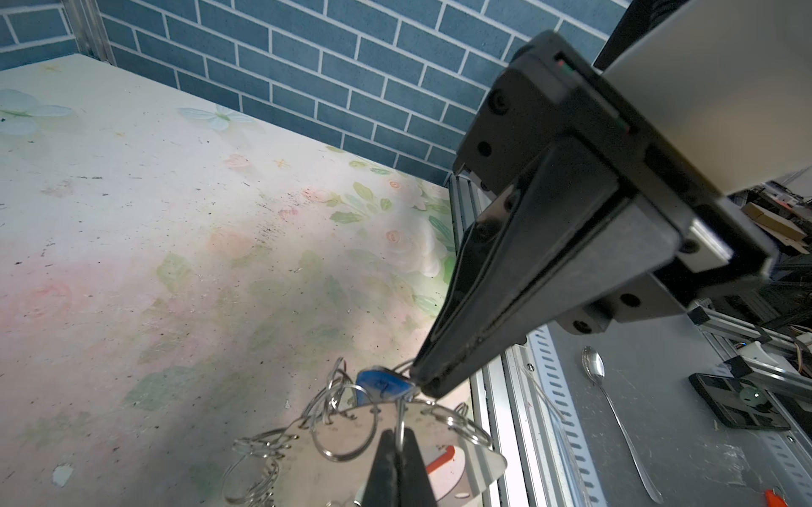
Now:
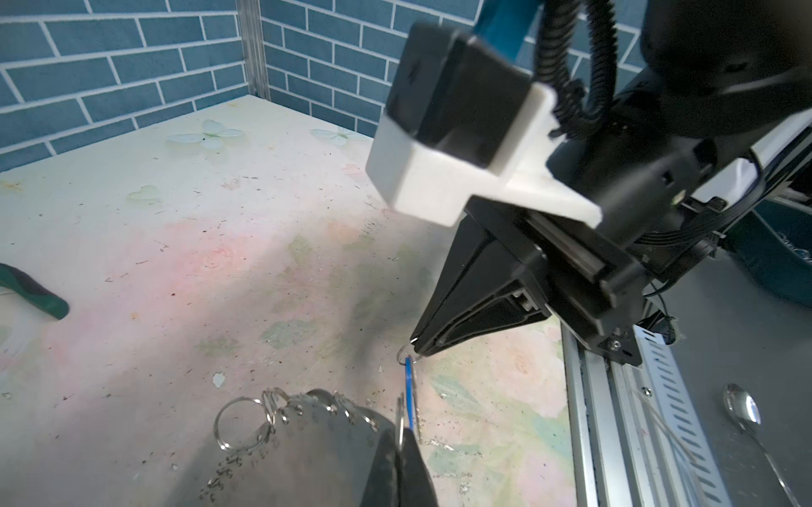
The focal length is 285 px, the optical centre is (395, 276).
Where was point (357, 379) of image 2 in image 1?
[259, 423]
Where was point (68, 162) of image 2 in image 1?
out of view
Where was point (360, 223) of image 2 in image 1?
[253, 230]
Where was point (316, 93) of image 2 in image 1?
[181, 59]
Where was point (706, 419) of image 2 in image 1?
[571, 379]
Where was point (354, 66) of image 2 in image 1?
[228, 31]
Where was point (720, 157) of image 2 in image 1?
moved
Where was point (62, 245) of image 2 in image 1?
out of view
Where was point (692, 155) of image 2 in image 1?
moved
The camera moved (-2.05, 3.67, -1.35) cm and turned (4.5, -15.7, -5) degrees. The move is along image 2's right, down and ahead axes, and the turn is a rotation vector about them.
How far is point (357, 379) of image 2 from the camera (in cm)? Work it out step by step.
Same point in image 1: (259, 423)
Lens distortion: small, but non-square pixels can throw off triangulation
Depth ≈ 26.3 cm
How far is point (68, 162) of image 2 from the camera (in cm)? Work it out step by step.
Same point in image 1: out of view, so can't triangulate
Depth ≈ 39.5 cm
